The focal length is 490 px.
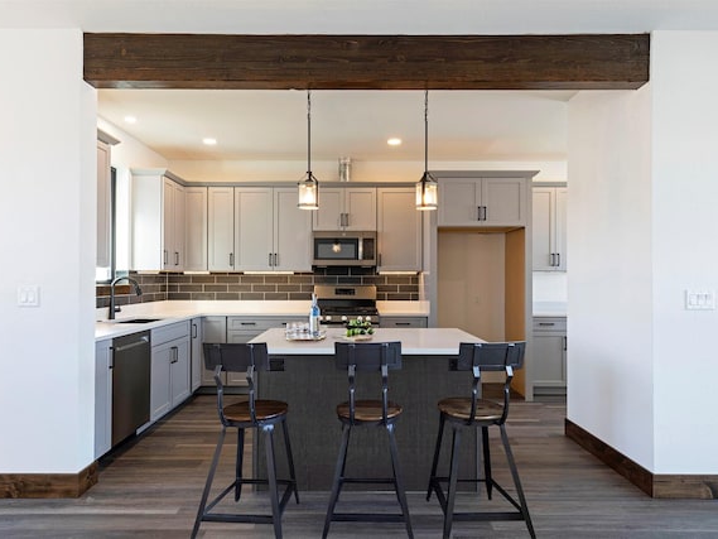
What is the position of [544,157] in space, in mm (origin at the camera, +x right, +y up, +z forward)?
(2155, 1307, 5747)

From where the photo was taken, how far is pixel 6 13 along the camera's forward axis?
2.58m

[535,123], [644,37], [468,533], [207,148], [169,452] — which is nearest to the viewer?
[468,533]

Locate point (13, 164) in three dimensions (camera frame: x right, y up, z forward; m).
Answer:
(-1.98, 0.60, 2.75)

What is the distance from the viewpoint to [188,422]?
4.27 meters

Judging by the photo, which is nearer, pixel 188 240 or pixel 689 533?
pixel 689 533

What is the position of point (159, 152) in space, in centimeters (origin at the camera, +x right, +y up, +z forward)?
(-227, 134, 552)

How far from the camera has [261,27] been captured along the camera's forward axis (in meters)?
2.74

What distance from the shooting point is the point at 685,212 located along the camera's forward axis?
2868 millimetres

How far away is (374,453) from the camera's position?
2.87m

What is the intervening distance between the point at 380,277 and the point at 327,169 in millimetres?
1441

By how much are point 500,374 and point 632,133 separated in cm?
354

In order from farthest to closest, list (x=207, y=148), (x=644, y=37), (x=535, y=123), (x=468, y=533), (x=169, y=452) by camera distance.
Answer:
(x=207, y=148), (x=535, y=123), (x=169, y=452), (x=644, y=37), (x=468, y=533)

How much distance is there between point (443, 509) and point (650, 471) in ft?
4.31

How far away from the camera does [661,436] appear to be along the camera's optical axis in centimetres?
285

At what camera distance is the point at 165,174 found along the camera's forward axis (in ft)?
16.6

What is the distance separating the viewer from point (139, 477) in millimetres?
3060

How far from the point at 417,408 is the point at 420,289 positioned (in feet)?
9.57

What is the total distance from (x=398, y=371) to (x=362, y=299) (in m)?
2.79

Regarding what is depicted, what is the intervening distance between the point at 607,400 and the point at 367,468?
1.72 meters

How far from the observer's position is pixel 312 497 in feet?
9.13

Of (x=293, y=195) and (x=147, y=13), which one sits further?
(x=293, y=195)

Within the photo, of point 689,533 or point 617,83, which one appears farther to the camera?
point 617,83
